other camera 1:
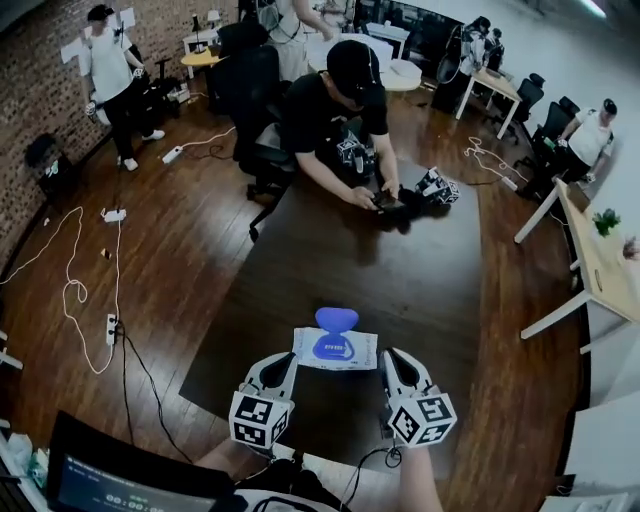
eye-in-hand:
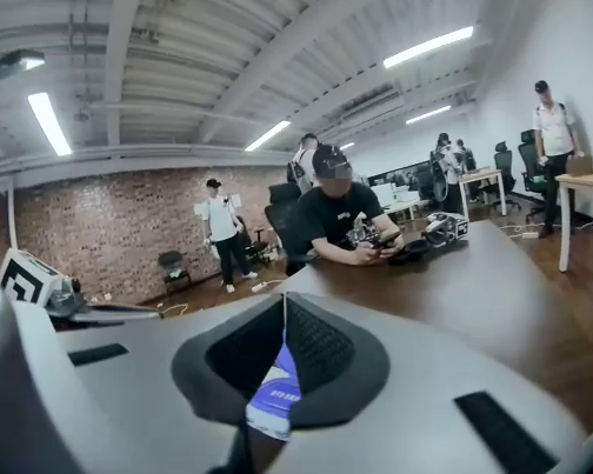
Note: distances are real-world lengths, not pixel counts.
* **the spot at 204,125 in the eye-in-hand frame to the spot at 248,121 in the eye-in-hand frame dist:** 93 cm
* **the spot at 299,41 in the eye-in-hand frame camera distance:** 115 cm
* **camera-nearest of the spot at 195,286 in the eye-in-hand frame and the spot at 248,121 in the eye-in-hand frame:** the spot at 248,121 in the eye-in-hand frame
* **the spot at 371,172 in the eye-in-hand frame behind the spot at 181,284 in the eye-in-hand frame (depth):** 187 cm
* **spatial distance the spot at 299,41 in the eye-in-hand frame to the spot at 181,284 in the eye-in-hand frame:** 409 cm
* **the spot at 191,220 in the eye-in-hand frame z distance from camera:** 323 cm
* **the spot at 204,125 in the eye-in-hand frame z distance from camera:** 258 cm
